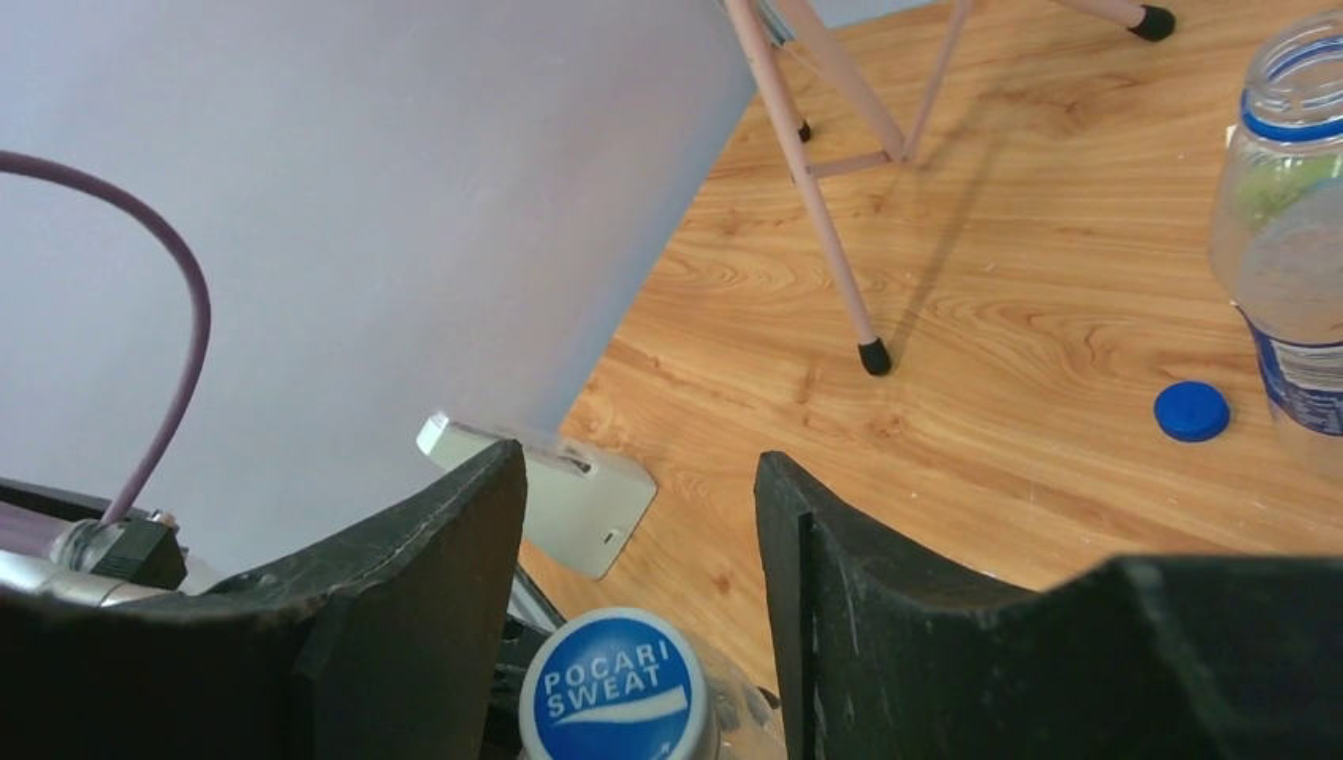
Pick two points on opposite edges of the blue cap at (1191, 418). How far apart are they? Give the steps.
Real size ≈ 3.0 cm
Edge pixels: (1191, 382), (1191, 440)
Size in the image = 440 - 382 = 58 px
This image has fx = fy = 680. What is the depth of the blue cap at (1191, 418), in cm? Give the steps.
Depth = focal length * real size / size in the image = 680 * 3.0 / 58 = 35.2 cm
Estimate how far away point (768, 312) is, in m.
0.631
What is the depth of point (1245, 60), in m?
0.422
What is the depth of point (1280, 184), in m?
0.183
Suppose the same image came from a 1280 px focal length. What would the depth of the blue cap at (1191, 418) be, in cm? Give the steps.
Depth = focal length * real size / size in the image = 1280 * 3.0 / 58 = 66.2 cm
